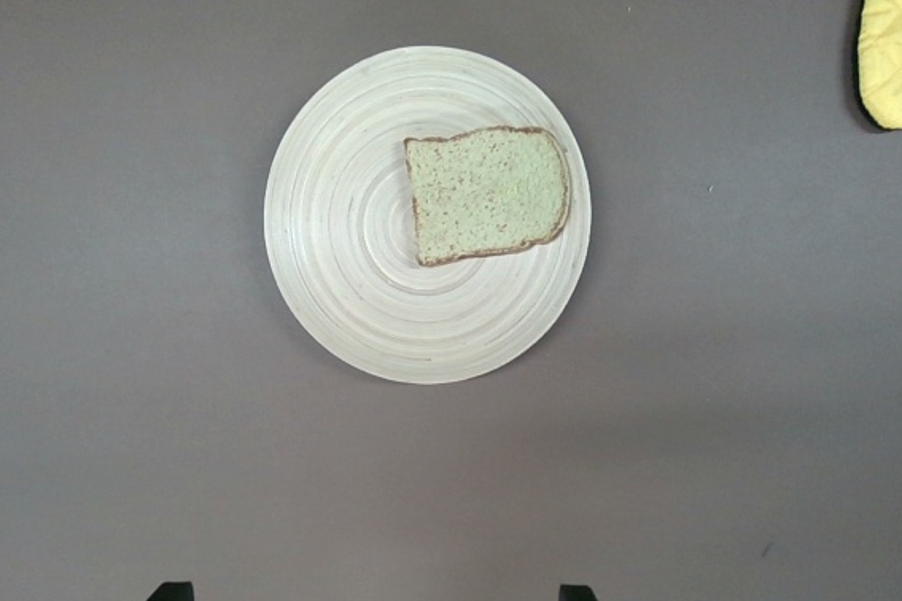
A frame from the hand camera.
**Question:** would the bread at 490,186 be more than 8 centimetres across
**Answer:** Yes

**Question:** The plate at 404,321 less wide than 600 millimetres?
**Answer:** Yes

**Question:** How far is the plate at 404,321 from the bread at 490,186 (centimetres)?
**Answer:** Best guess: 14.9 centimetres.

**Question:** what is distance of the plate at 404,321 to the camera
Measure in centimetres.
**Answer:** Looks like 60.3 centimetres.

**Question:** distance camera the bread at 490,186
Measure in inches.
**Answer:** Its depth is about 21.9 inches.

